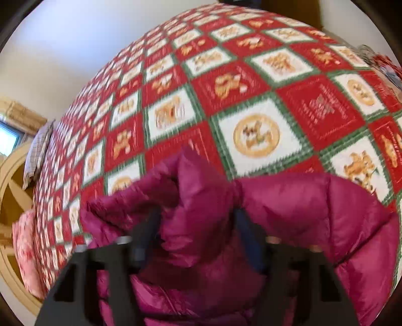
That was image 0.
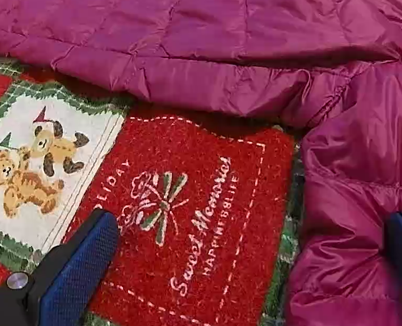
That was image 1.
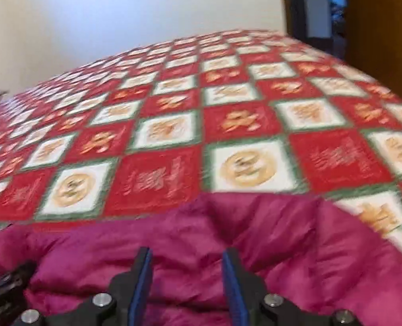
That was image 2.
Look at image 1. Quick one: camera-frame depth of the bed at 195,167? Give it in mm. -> 122
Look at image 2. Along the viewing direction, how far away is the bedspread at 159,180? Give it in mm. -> 227
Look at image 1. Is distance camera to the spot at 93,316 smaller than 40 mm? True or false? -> false
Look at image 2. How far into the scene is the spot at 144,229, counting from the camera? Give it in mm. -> 156
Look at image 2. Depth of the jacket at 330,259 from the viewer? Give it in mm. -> 117
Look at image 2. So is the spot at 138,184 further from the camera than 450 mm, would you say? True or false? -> false
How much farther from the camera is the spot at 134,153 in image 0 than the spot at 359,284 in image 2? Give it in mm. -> 100
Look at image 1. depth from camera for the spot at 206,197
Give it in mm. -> 116
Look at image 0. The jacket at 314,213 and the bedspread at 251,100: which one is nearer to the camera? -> jacket
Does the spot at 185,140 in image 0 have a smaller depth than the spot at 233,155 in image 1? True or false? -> false
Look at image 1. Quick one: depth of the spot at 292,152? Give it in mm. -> 124
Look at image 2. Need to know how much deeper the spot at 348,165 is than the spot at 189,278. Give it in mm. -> 79
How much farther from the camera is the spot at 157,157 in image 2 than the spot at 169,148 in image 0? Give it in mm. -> 79
